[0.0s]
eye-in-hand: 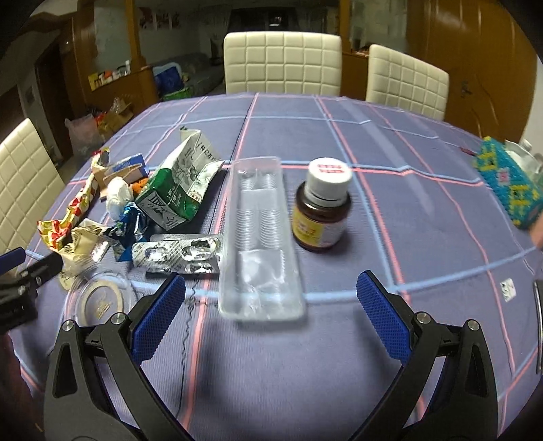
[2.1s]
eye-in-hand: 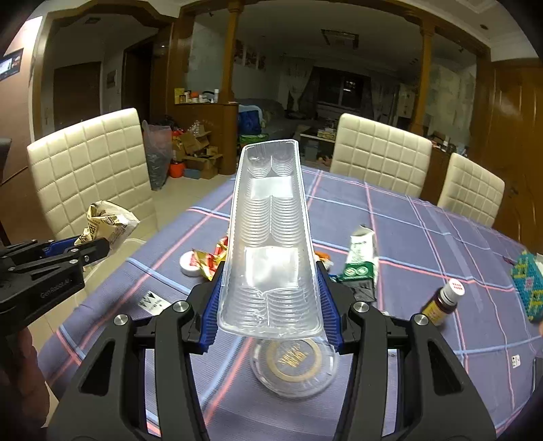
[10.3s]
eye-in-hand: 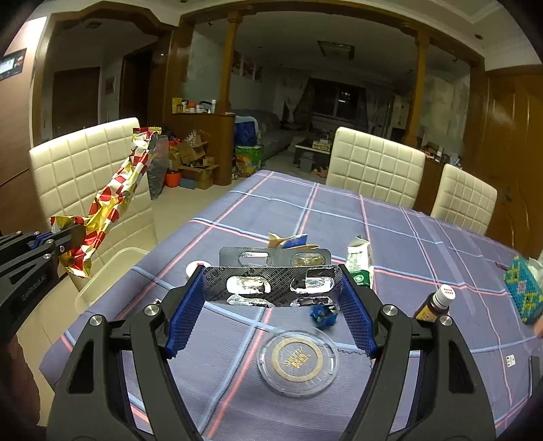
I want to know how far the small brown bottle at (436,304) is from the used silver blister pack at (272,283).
About 26.4 centimeters.
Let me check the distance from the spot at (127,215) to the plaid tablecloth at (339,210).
About 65.3 centimeters.
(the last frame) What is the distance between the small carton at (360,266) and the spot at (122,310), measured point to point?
About 32.4 centimeters.
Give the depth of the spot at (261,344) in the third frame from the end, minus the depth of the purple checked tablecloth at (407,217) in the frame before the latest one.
-34.1 centimeters.
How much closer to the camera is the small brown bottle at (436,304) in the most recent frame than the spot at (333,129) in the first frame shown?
13.8 centimeters.
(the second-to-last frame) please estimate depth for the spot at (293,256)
About 12.9 centimeters.
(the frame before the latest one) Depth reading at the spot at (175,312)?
About 6.9 centimeters.
